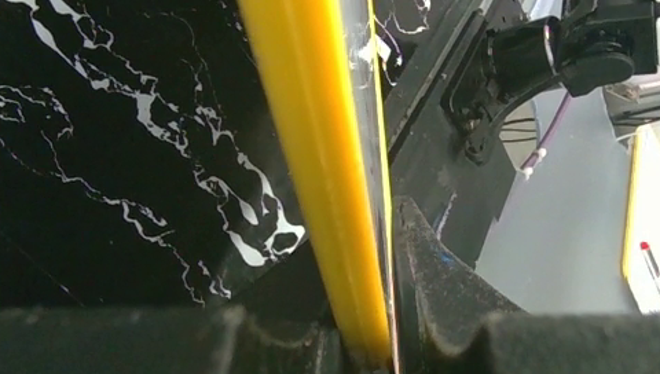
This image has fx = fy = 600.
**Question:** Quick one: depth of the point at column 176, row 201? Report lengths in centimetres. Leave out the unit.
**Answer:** 27.4

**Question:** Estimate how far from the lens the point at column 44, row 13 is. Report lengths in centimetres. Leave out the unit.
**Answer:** 23.9

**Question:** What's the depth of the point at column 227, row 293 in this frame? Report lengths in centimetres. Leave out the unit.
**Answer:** 28.9

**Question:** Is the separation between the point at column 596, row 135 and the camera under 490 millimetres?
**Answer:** no

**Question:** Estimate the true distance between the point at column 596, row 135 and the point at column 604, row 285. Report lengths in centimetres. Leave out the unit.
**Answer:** 18.5

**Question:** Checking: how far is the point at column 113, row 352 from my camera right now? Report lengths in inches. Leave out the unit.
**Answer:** 1.3

